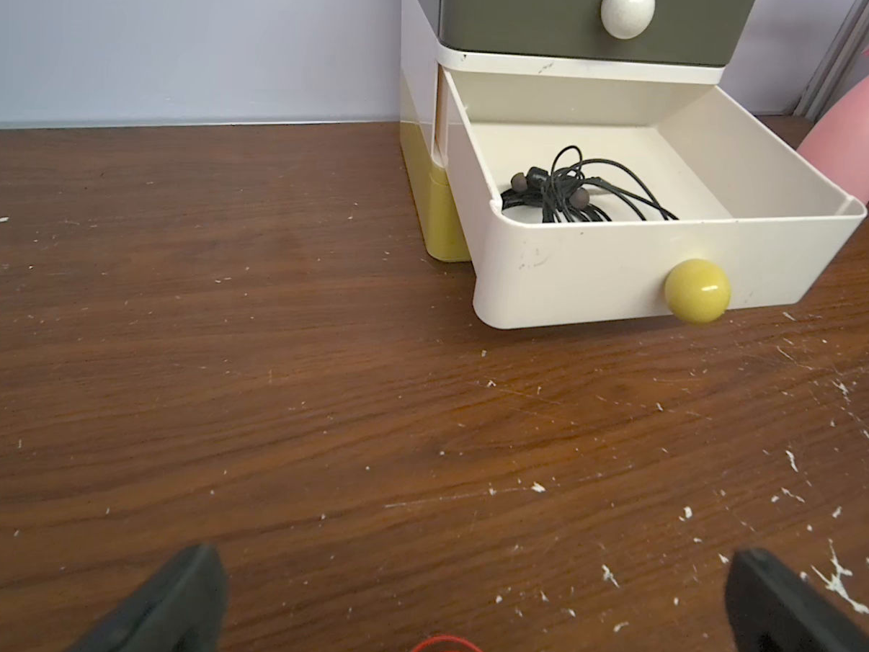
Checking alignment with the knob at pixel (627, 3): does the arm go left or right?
Right
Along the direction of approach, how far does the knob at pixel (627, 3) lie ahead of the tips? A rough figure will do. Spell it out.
Twenty-four centimetres
